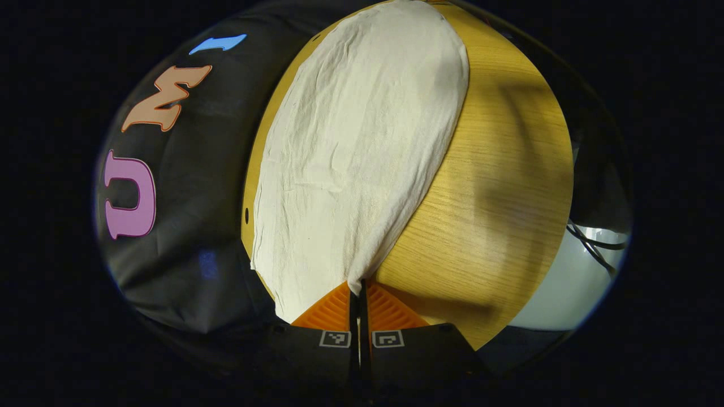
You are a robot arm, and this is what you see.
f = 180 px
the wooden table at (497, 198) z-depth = 8 cm
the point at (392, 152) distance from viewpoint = 12 cm
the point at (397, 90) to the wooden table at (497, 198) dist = 12 cm
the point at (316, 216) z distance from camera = 18 cm
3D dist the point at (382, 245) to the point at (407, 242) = 2 cm
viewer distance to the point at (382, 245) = 13 cm
